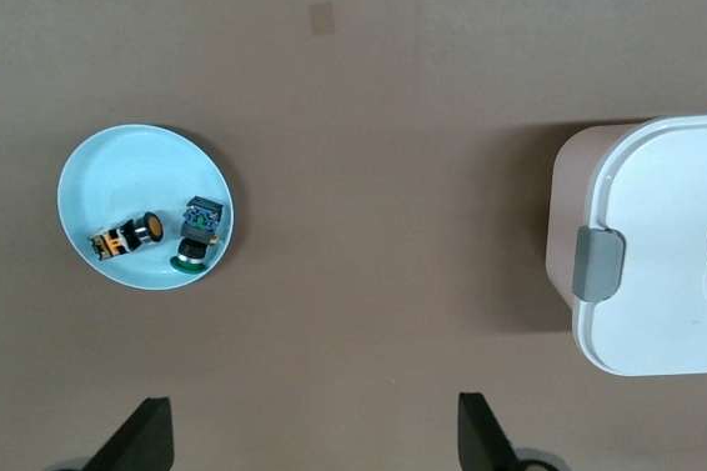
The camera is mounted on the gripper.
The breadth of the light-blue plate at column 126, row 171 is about 18.7 centimeters.
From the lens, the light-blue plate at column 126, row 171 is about 52.0 centimeters away.
